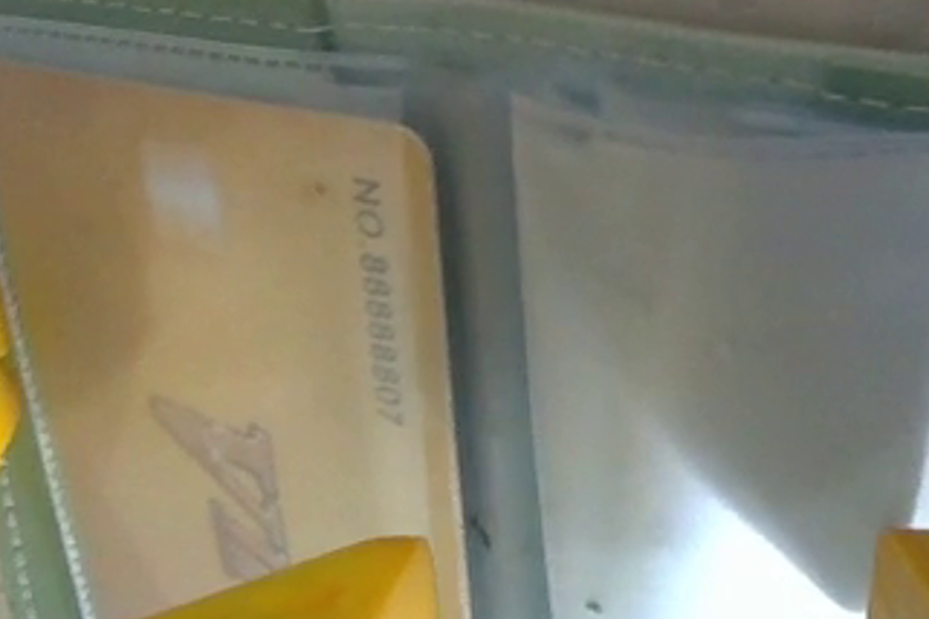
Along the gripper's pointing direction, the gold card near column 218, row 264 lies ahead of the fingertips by 2.7 cm.
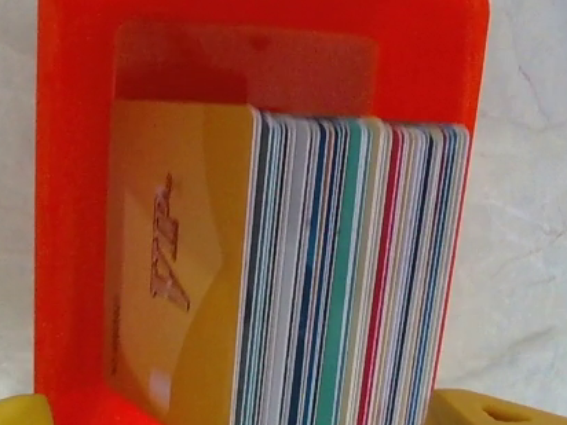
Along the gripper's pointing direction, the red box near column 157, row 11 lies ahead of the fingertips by 8.5 cm.
